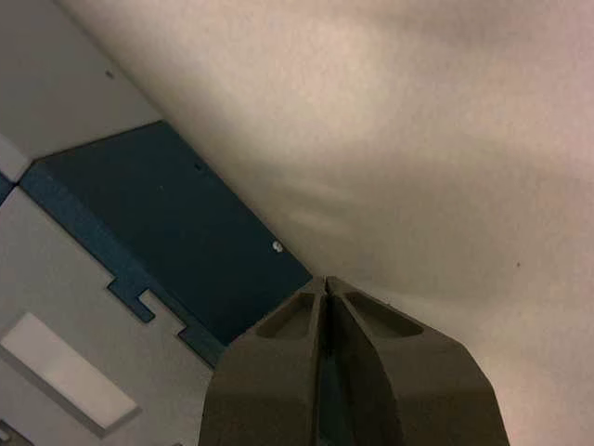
The scene depth at the spot at pixel <408, 257> is 5.1 inches.
The scene depth at the spot at pixel <233, 154> is 5.1 inches.
The scene depth at the spot at pixel <232, 270> is 4.2 inches.
The scene depth at the dark blue back panel at pixel <162, 224> is 3.8 inches.
The scene depth at the spot at pixel <477, 143> is 4.5 inches.
